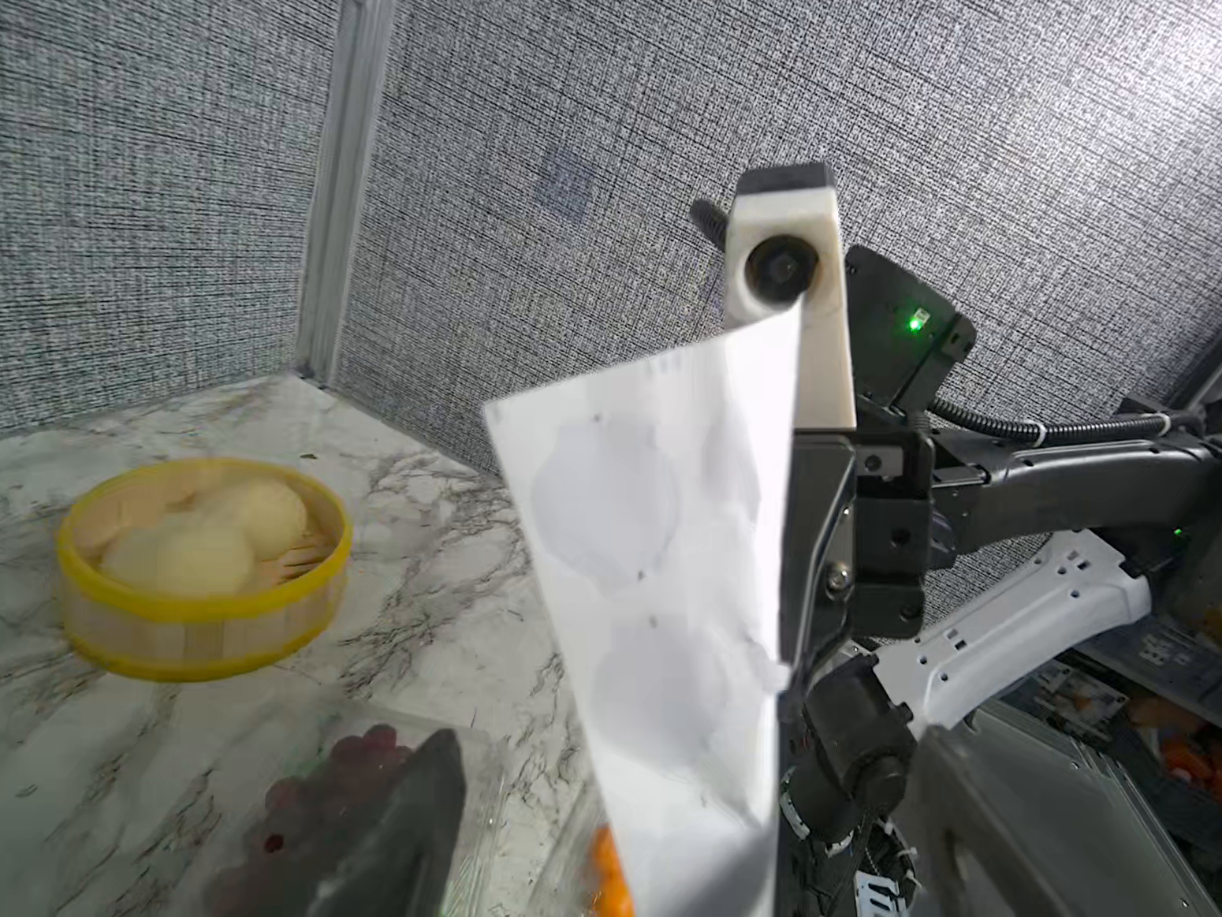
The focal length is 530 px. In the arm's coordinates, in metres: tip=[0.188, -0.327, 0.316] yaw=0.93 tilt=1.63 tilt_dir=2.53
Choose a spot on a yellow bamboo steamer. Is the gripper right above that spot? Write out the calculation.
Yellow bamboo steamer: at (202, 639)
Going straight down, the gripper lands at: (679, 752)
Offset right in the image: about -0.222 m
Offset up in the image: about 0.199 m
Image right, in the arm's axes = (cos(yaw), sin(yaw)) = (cos(0.93), sin(0.93)) = (0.598, 0.802)
Image up, in the arm's axes = (-sin(yaw), cos(yaw)) = (-0.802, 0.598)
Move = offset right * image right + offset up * image up = -0.222 * (0.598, 0.802) + 0.199 * (-0.802, 0.598) = (-0.292, -0.059) m
Target = tip + move = (0.188, -0.327) + (-0.292, -0.059) = (-0.104, -0.386) m
Distance to move = sqrt((-0.292)^2 + (-0.059)^2) = 0.298 m
Lined up (within 0.02 m)? 0.298 >= 0.02, so no
